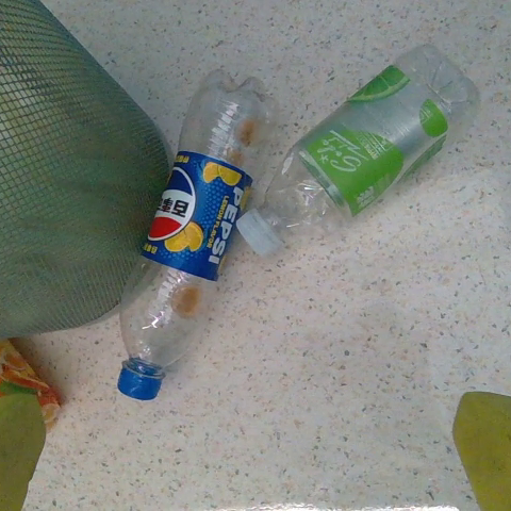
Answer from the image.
In a photo editor, should I drag the Pepsi bottle at (229, 122) right or left to bring it horizontally closer to the blue Pepsi cap at (141, 378)?
Left.

After mirroring the image left-to-right, which would appear higher, the Pepsi bottle at (229, 122) or the blue Pepsi cap at (141, 378)?
The Pepsi bottle.

Would the blue Pepsi cap at (141, 378) get closer to the centre if the camera's view shifted left?
Yes.

